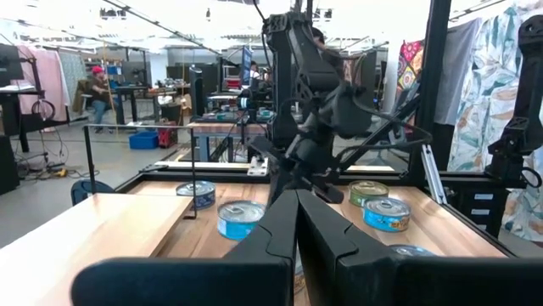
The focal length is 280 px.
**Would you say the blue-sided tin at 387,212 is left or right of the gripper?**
Should be right.

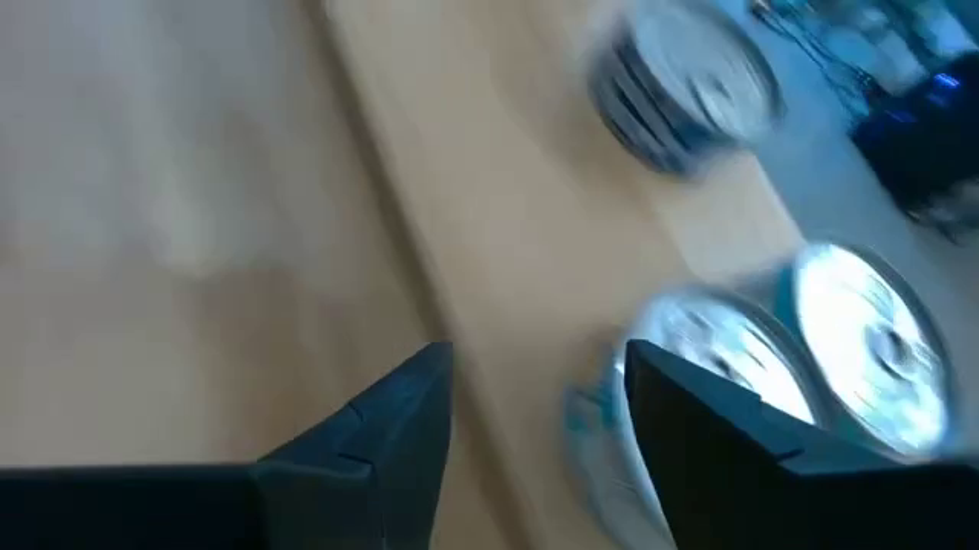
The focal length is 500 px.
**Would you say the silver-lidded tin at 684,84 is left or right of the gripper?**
Should be right.

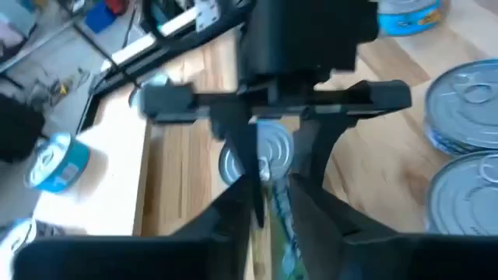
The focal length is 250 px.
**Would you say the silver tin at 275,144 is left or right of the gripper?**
Should be right.

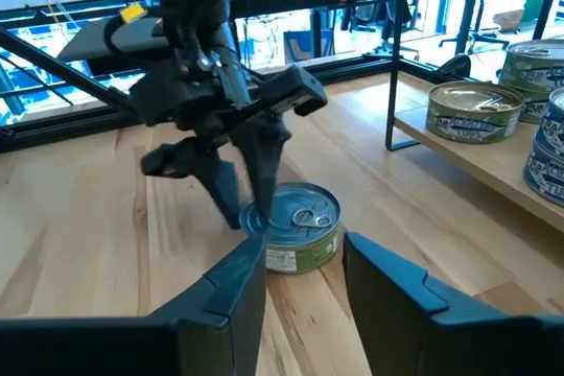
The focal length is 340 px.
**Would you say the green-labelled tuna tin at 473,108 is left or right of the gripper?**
Should be right.

